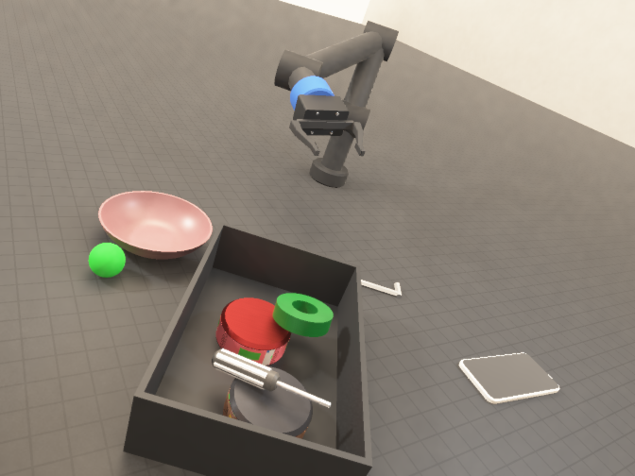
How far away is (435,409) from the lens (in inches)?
22.34

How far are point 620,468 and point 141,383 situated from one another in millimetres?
580

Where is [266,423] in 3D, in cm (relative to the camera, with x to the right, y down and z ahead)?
(-4.8, 17.0, 42.1)

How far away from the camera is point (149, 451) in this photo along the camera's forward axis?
38.8cm

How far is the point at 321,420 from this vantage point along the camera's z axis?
1.608 feet

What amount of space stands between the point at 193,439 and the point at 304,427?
4.28 inches

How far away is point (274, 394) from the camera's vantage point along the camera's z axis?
453 millimetres

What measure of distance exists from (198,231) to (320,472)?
1.305 ft

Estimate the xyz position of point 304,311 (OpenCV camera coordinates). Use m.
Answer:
(-0.017, 0.089, 0.564)

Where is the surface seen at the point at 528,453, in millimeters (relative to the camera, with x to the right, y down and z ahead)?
(244, 251, 560)

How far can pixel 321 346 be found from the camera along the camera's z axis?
58.7cm

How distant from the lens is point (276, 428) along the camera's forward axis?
16.57 inches

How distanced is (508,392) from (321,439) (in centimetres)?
29.3

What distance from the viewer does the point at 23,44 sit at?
118.1 centimetres

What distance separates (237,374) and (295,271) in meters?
0.222

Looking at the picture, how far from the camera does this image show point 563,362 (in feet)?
2.469

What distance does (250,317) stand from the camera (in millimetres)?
533

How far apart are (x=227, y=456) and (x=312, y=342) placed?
0.220 meters
